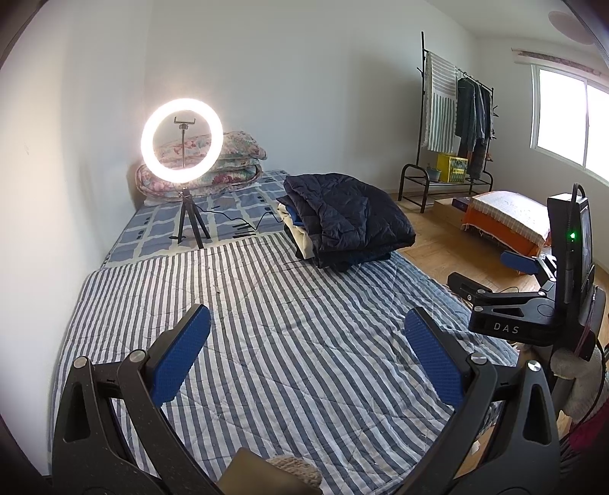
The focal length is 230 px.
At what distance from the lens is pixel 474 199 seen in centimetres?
136.7

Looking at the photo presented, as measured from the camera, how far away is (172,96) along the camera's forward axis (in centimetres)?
108.6

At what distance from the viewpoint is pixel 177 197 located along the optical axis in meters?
1.098

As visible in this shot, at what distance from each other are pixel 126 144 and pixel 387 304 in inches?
54.01

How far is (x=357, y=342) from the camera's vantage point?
364 mm

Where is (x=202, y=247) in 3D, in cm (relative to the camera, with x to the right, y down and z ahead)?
(-32.0, 2.0, 69.2)

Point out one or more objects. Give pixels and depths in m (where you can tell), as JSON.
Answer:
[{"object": "pale woven cover", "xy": [506, 217]}, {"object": "blue-and-white striped quilted blanket", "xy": [266, 324], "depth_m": 0.411}, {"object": "small black tripod", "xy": [186, 200], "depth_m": 0.657}, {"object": "black metal clothes rack", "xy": [419, 120]}, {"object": "dark navy quilted puffer jacket", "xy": [342, 217]}]

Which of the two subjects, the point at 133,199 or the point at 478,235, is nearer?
the point at 133,199

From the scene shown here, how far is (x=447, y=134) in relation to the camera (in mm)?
1743

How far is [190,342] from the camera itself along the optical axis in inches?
3.39

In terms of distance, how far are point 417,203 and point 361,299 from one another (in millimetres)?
1733

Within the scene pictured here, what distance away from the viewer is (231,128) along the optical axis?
53.66 inches

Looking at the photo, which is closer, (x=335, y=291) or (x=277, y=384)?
(x=277, y=384)

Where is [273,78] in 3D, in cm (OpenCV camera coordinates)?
(-20.7, -108.5, 129.2)

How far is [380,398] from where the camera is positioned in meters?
0.266

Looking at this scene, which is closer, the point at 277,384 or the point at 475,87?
the point at 277,384

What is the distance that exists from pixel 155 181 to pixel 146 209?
16.7cm

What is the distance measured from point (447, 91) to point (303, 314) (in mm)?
2284
